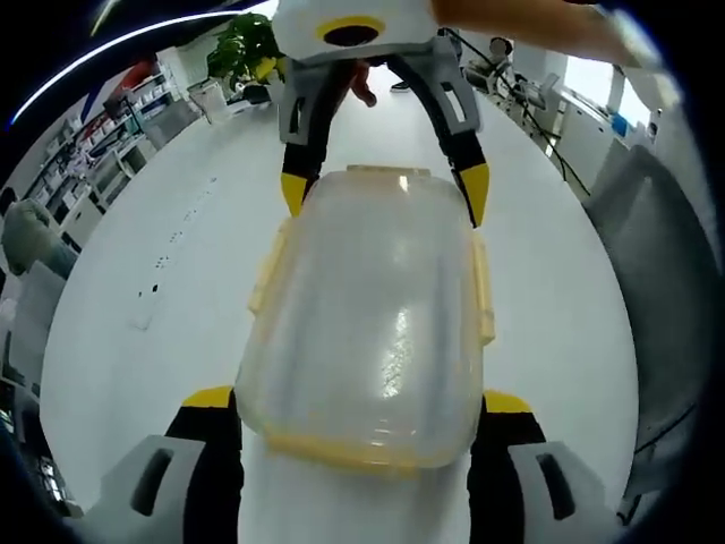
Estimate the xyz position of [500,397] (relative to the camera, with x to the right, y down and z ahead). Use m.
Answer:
(0.063, 0.051, 0.083)

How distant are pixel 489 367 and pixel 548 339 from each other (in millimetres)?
67

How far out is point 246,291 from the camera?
0.20 metres

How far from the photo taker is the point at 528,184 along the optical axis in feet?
0.85

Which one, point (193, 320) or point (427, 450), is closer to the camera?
point (427, 450)

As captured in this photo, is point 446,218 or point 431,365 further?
point 446,218

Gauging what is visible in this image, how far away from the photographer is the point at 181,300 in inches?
8.03

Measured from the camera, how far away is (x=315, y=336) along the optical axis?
4.07 inches

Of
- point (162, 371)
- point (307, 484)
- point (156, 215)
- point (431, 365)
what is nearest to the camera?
point (431, 365)

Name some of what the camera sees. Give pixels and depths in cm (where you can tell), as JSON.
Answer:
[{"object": "white table", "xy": [170, 261], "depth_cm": 23.8}, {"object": "clear plastic food container", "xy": [368, 306]}, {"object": "grey chair", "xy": [657, 283]}, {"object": "potted plant", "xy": [244, 45]}]

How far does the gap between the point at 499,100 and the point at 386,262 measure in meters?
3.96

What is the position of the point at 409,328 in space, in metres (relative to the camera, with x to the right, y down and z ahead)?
(0.022, 0.020, 0.101)

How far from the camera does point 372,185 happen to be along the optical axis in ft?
0.48

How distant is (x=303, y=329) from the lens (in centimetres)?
10.6

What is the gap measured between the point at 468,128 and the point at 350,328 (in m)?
0.13

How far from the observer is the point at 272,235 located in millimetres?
237

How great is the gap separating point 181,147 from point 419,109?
2.290ft

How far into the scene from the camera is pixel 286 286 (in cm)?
11.7
